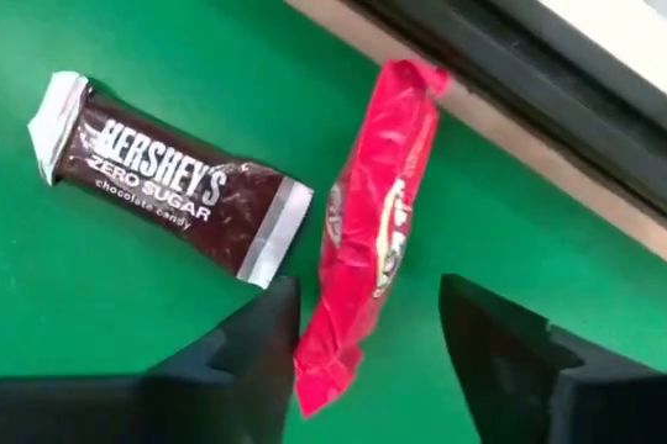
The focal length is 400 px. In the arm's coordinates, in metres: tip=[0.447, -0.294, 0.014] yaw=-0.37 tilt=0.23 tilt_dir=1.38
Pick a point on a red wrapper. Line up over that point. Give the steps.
Red wrapper: pixel (374, 190)
Going straight down, the gripper lands at: (378, 290)
Error right in the picture ≈ -0.002 m
Error up in the picture ≈ 0.028 m
Picture right, in the arm's axes = (cos(yaw), sin(yaw)) = (cos(-0.37), sin(-0.37)) = (0.932, -0.362)
Picture up, in the arm's axes = (-sin(yaw), cos(yaw)) = (0.362, 0.932)
Move = error right × picture right + error up × picture up = -0.002 × (0.932, -0.362) + 0.028 × (0.362, 0.932) = (0.008, 0.027) m
Goal = tip + move = (0.447, -0.294) + (0.008, 0.027) = (0.455, -0.267) m
Distance to move = √(0.008² + 0.027²) = 0.028 m
Lined up already (within 0.02 m)? 0.028 ≥ 0.02, so no
